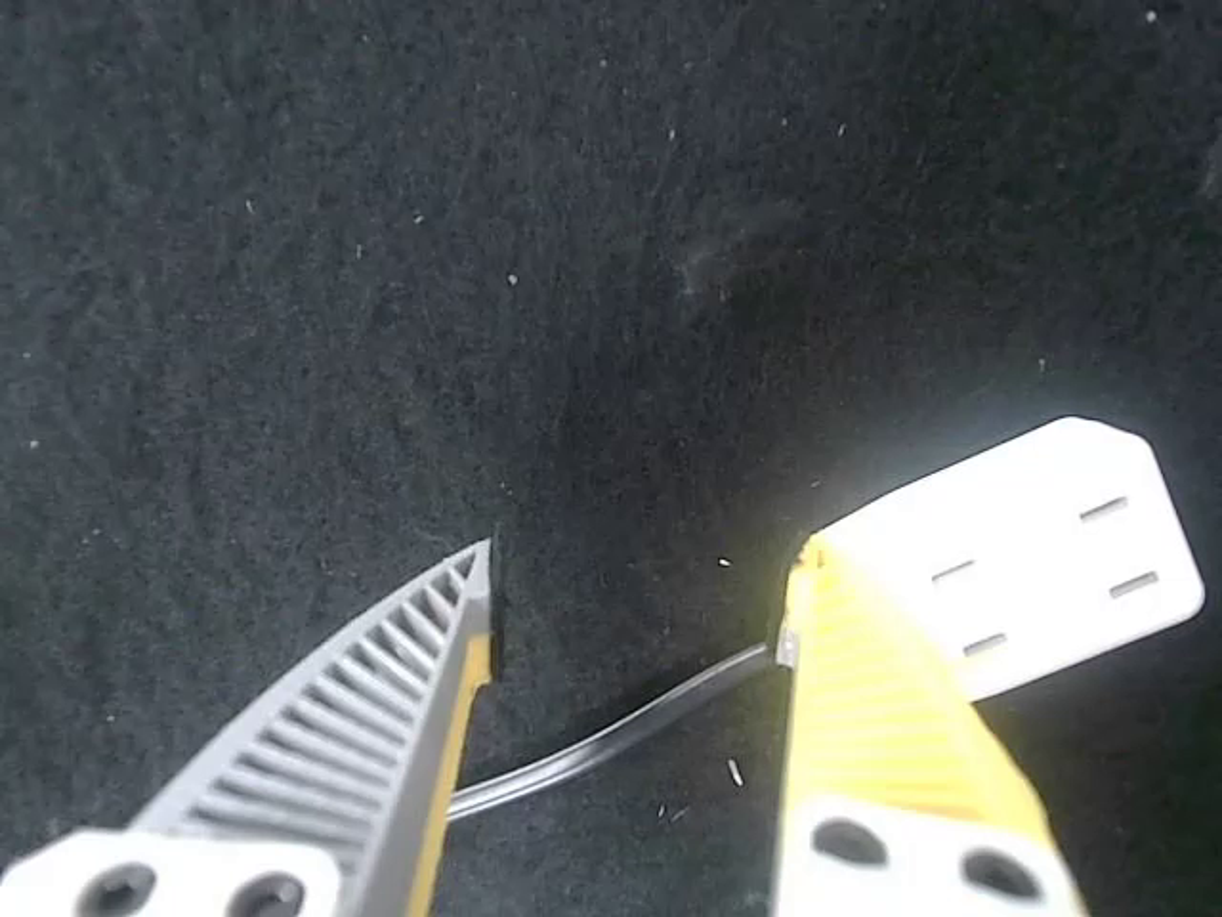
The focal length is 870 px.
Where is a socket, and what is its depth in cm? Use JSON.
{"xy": [1041, 543], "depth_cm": 12.4}
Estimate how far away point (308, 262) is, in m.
0.14
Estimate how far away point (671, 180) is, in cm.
14.0
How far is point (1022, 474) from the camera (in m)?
0.12
